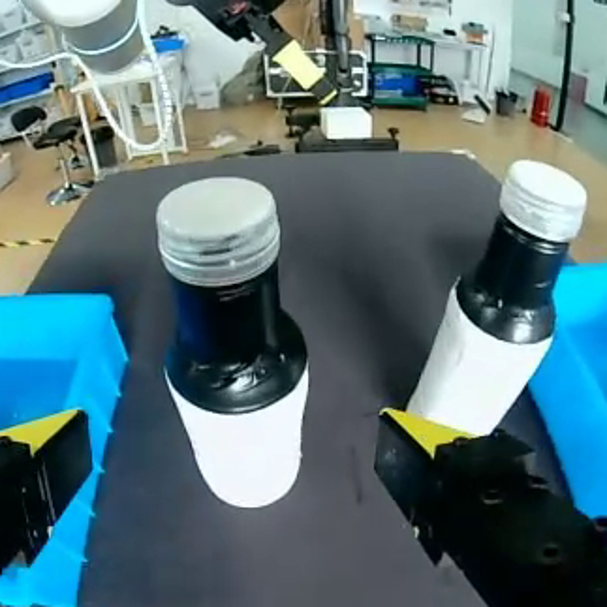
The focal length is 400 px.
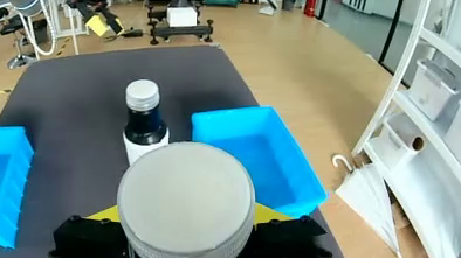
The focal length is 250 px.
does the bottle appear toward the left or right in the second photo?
left
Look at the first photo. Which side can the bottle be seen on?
right
